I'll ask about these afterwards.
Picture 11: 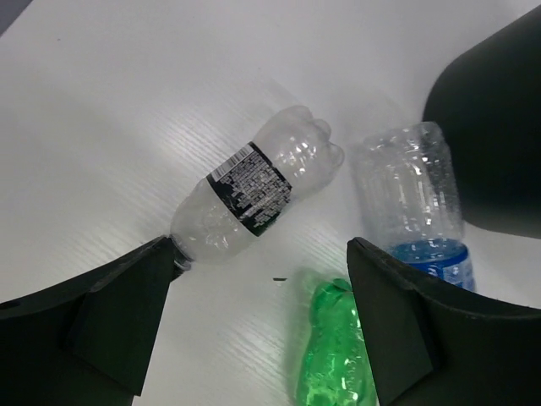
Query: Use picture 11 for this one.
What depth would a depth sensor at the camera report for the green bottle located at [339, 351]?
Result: 0.237 meters
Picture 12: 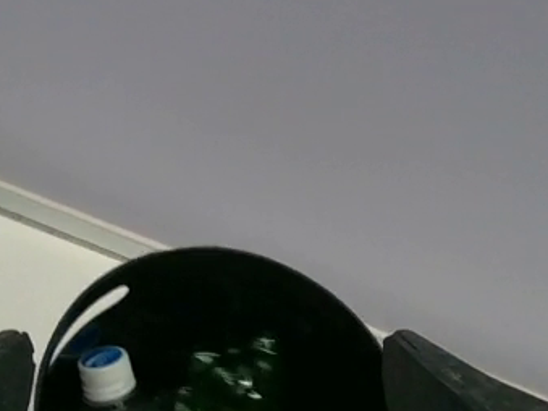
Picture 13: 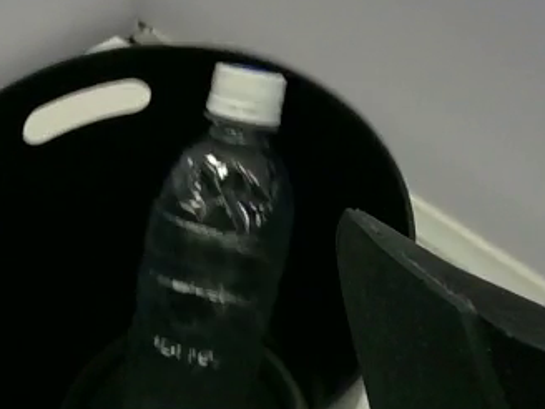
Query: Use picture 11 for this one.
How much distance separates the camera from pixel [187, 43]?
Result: 0.259 meters
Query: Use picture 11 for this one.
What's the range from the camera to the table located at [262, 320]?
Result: 0.275 meters
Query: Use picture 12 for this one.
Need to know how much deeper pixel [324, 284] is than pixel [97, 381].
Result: 0.301 meters
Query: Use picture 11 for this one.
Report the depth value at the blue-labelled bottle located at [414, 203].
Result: 0.241 meters
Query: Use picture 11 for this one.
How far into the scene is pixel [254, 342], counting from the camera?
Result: 0.275 meters
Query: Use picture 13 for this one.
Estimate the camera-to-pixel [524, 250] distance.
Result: 0.527 meters
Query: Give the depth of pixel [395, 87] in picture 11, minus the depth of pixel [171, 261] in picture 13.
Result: 0.038 meters
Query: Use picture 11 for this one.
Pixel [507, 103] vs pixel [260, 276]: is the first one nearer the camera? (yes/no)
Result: yes
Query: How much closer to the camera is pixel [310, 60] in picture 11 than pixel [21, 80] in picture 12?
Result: 0.246 meters
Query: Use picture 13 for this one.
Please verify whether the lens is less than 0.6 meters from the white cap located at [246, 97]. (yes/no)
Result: yes
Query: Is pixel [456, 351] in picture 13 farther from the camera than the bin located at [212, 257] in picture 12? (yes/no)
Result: no
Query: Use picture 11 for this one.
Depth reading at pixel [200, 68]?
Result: 0.262 meters
